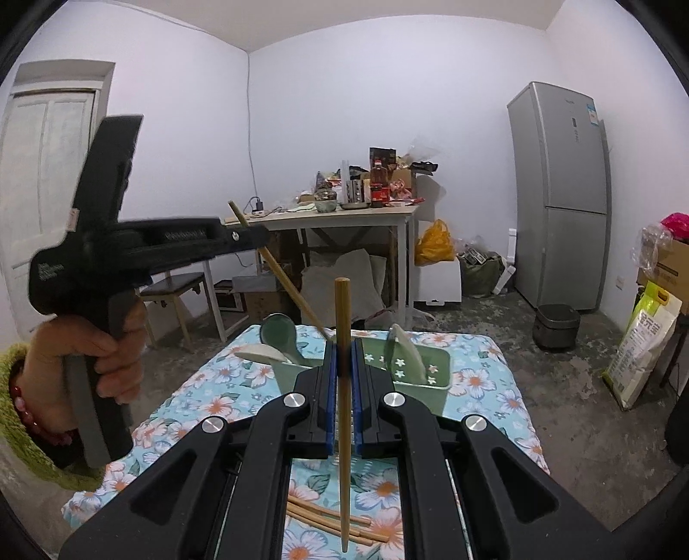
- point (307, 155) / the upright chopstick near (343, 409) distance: 8 feet
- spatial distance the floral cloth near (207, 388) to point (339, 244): 6 feet
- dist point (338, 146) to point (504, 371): 8 feet
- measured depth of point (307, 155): 7 feet
